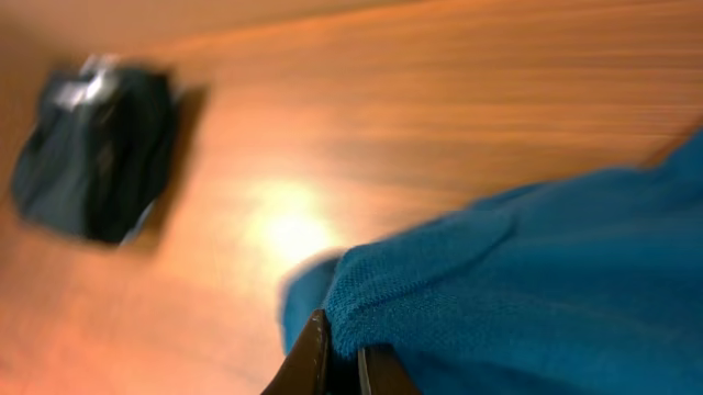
Which lies at a shorter distance from the camera: point x=524, y=116 or point x=181, y=327?
[A] point x=524, y=116
[B] point x=181, y=327
Answer:
[A] point x=524, y=116
Measure the straight-line distance from point x=40, y=102 to point x=181, y=327.
[A] 81.3 centimetres
[B] 42.7 centimetres
Answer:
[B] 42.7 centimetres
Estimate how far from the lens point x=296, y=171 is.
[A] 60.5 centimetres
[B] 42.6 centimetres
[C] 29.9 centimetres
Answer:
[B] 42.6 centimetres
If I'm looking through this camera, how far away is point x=97, y=110?
[A] 14.5 centimetres
[B] 44.7 centimetres
[C] 25.4 centimetres
Answer:
[B] 44.7 centimetres
Give me the range from the camera to point x=40, y=102.
[A] 54.6 centimetres
[B] 92.9 centimetres
Answer:
[A] 54.6 centimetres
At what distance from the camera does point x=185, y=19 appear?
[A] 55.4 centimetres
[B] 29.2 centimetres
[C] 8.1 centimetres
[D] 15.4 centimetres
Answer:
[A] 55.4 centimetres
